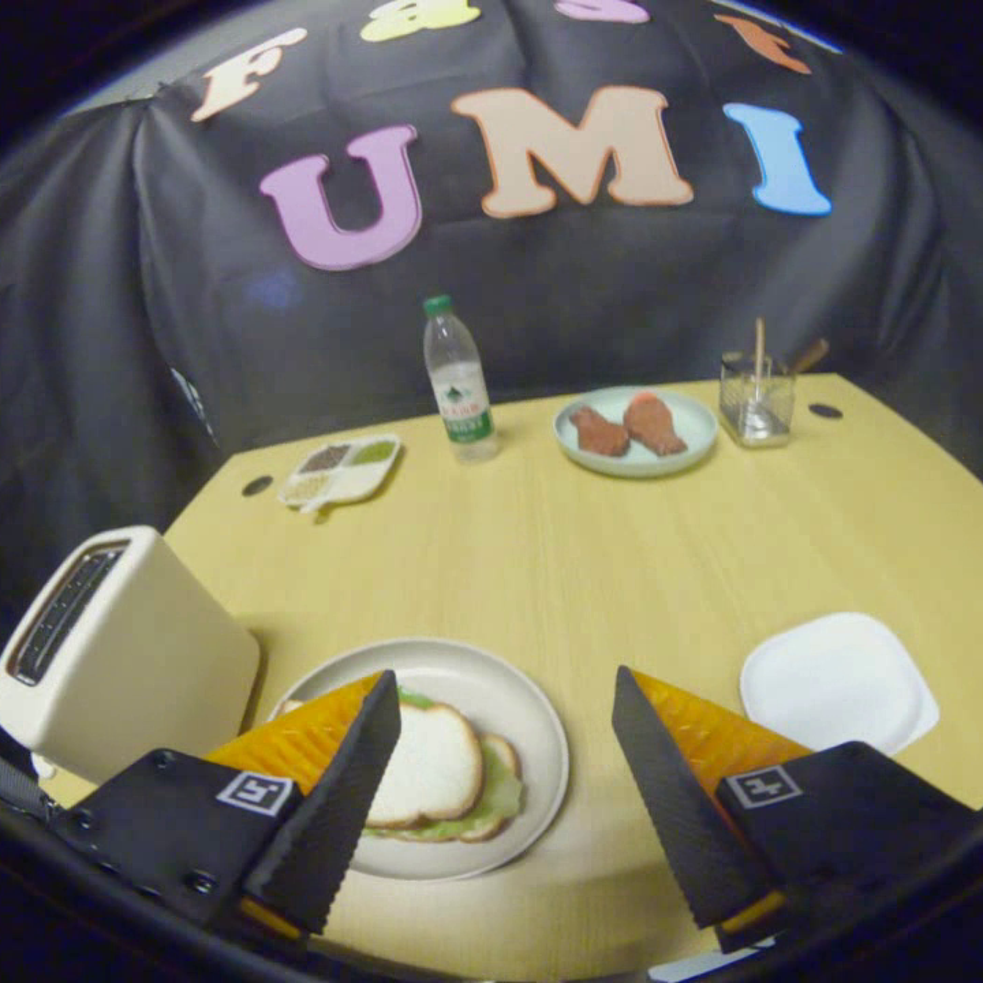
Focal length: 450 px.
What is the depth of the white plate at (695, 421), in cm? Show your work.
Actual span: about 21.6 cm
Edge pixels: (554, 432), (716, 432)
Span in pixels = 716 - 554 = 162 px
Distance from the camera = focal length * actual span / span in pixels = 450 * 21.6 / 162 = 60.0 cm
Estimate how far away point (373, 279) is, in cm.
67.8
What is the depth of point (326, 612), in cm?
38.1
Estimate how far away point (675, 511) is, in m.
0.447
